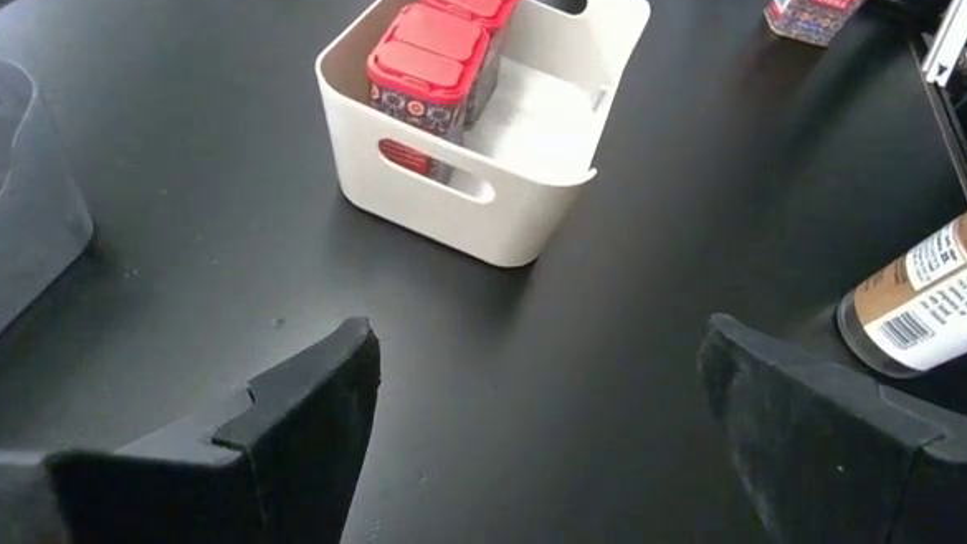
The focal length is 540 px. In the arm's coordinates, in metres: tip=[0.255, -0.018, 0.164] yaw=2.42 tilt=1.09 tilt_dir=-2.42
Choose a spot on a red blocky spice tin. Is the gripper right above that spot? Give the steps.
Red blocky spice tin: pixel (427, 57)
Going straight down, the gripper lands at: (429, 531)
Gap right in the picture ≈ -0.032 m
Gap up in the picture ≈ 0.180 m
Picture right, in the arm's axes = (cos(yaw), sin(yaw)) = (cos(2.42), sin(2.42)) = (-0.751, 0.661)
Picture up, in the arm's axes = (-sin(yaw), cos(yaw)) = (-0.661, -0.751)
Move = gap right · picture right + gap up · picture up = -0.032 · (-0.751, 0.661) + 0.180 · (-0.661, -0.751) = (-0.095, -0.156) m
Target = tip + move = (0.255, -0.018) + (-0.095, -0.156) = (0.160, -0.174) m
Length of the move = √((-0.095)² + (-0.156)²) = 0.183 m
Lined up (within 0.02 m)? 0.183 ≥ 0.02, so no
